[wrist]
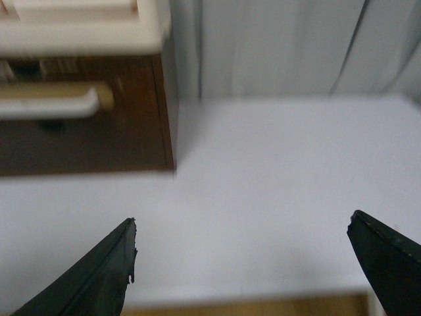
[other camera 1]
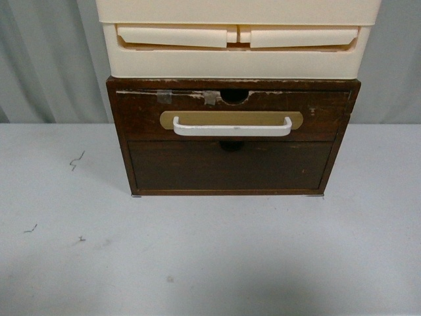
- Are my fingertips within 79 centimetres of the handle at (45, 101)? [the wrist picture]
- Yep.
